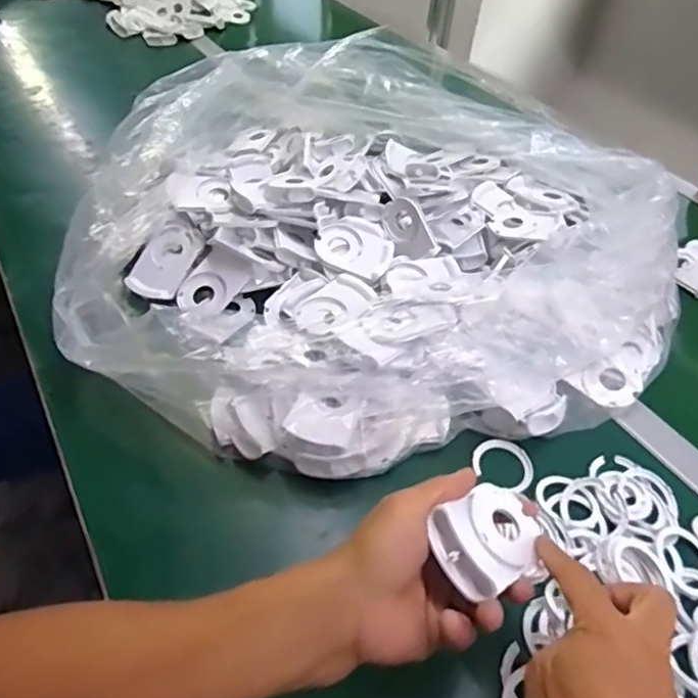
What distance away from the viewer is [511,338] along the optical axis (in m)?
0.578

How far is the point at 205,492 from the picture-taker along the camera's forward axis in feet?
1.780

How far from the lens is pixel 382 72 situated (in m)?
0.862

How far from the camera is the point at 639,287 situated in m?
0.613

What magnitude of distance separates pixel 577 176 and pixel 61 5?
48.67 inches

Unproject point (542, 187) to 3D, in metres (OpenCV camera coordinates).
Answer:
(0.250, -0.210, 0.751)

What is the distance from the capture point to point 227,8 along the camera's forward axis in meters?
1.282

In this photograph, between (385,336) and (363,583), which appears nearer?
(363,583)

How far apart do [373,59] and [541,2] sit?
1.121 metres

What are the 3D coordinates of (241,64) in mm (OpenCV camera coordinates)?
(-157, -416, 833)

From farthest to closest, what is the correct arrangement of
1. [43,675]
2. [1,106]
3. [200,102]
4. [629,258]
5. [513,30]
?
[513,30], [1,106], [200,102], [629,258], [43,675]

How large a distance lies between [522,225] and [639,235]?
0.122 metres

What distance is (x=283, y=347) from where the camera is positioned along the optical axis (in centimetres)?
56.2

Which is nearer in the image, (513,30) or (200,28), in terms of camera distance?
(200,28)

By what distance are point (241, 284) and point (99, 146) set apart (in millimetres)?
407

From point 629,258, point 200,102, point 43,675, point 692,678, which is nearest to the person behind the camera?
point 43,675

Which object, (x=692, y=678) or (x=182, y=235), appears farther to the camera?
(x=182, y=235)

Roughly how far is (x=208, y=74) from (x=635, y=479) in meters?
0.704

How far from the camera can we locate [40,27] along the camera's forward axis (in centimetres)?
116.6

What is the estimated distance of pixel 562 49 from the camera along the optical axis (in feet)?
5.845

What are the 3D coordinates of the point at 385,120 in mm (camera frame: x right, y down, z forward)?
(53, -329, 824)

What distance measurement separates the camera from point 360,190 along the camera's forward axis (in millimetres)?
743

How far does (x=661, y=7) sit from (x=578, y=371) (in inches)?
63.10
